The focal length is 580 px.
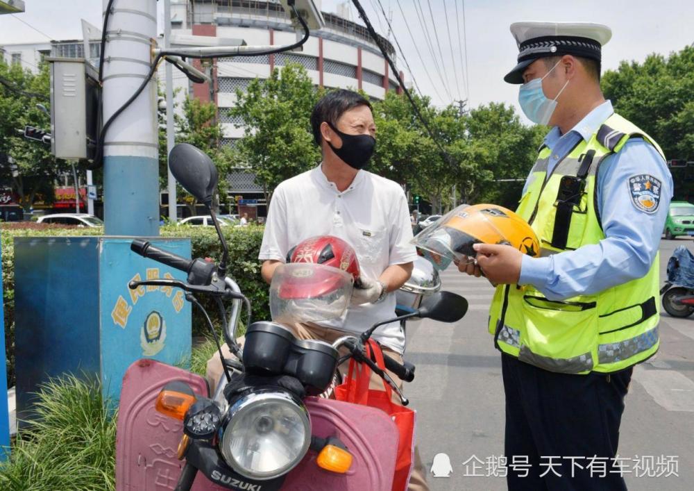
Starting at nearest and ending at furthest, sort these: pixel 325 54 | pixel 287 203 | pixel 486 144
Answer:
pixel 287 203
pixel 486 144
pixel 325 54

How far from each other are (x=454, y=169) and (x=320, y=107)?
35.2m

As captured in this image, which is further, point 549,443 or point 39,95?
point 39,95

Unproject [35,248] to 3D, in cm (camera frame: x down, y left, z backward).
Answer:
(2, 186, -348)

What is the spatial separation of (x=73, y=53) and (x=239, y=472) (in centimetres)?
5379

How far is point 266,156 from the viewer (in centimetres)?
2620

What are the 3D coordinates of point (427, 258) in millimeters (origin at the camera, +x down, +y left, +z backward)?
(46, -284, -2041)

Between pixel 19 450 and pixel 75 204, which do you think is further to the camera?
pixel 75 204

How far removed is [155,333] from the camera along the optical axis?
12.2 feet

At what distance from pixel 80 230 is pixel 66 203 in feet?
128

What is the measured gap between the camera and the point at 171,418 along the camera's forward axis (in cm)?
151

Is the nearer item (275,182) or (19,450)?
(19,450)

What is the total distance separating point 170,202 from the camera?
54.9 ft

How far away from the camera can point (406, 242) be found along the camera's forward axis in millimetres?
2598

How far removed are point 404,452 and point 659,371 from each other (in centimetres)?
500

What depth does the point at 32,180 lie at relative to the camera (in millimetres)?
32812

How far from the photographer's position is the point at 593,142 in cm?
182

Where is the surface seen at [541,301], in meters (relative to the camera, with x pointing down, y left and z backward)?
(0.18, -0.62, -1.85)

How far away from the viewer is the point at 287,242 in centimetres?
256

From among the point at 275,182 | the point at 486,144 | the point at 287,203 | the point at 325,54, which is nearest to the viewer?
the point at 287,203

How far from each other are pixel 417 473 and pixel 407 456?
0.59m

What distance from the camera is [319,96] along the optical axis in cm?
2808

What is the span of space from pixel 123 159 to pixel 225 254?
254 centimetres
